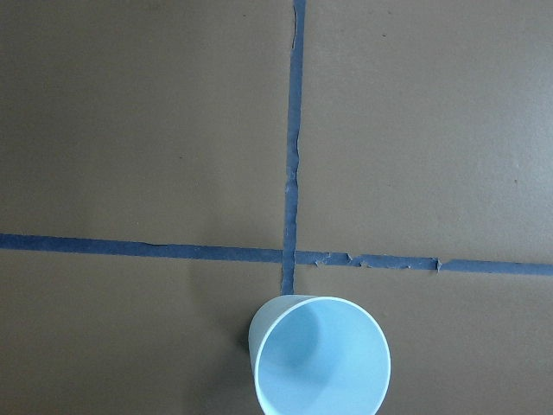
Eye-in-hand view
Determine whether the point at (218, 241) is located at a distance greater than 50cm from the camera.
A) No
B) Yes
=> A
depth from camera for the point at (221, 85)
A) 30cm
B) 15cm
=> A
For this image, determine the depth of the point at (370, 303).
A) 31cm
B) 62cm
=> A
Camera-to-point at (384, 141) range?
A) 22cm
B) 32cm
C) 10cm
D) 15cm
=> B
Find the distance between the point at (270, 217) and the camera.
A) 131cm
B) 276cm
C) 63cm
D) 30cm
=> D
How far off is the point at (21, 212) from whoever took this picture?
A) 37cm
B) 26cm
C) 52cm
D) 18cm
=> B
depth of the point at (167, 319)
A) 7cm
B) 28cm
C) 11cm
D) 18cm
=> B
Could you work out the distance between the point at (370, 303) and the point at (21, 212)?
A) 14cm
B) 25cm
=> B
